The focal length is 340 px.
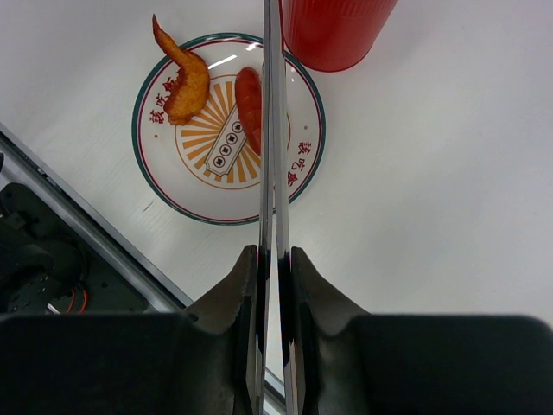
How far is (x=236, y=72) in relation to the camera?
0.363 m

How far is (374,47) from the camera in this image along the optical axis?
374mm

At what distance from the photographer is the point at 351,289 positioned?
1.214ft

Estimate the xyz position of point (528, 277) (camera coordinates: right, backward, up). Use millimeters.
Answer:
(277, -373, -73)

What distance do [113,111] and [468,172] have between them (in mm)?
398

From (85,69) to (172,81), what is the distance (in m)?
0.103

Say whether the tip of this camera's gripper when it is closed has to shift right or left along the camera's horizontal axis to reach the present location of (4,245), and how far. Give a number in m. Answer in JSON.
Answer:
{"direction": "left", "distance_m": 0.199}

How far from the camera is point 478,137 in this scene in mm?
374

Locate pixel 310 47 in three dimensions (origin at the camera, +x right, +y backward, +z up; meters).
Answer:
(0.031, -0.335, 0.163)

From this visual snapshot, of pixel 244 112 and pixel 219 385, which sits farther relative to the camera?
pixel 244 112

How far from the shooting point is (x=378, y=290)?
370 mm

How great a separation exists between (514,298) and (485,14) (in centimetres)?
32.0

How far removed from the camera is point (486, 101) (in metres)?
0.375

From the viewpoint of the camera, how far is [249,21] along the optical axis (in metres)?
0.372

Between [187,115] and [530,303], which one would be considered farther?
[530,303]

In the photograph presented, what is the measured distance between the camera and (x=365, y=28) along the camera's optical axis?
0.966 ft

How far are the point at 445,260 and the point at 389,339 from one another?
383 millimetres

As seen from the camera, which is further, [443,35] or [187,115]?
[443,35]

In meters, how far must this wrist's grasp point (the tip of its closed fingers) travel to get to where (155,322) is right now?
0.116

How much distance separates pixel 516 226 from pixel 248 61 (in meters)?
0.346

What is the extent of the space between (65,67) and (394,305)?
0.448 meters

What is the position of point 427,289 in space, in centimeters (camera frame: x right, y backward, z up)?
(16.3, -37.1, -8.6)

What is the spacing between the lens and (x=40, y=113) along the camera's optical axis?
36.8cm

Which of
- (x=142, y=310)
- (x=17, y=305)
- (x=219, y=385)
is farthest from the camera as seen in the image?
(x=142, y=310)

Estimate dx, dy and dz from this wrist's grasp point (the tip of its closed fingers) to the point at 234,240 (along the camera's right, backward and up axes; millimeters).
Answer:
(-47, -219, -13)

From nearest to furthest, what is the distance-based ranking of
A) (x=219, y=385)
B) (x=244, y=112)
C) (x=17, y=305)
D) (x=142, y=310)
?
(x=219, y=385), (x=17, y=305), (x=244, y=112), (x=142, y=310)

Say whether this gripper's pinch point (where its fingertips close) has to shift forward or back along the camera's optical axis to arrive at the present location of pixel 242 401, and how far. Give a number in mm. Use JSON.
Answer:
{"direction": "back", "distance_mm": 78}
